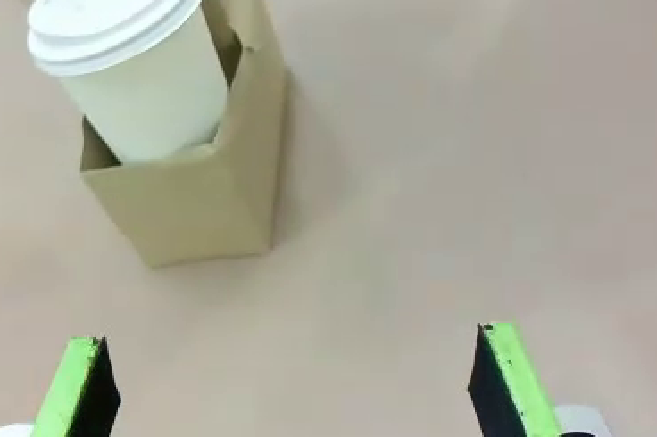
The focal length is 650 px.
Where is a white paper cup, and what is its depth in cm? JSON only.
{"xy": [118, 27], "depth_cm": 28.3}
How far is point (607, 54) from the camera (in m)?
0.402
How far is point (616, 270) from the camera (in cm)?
30.2
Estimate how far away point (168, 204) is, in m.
0.359
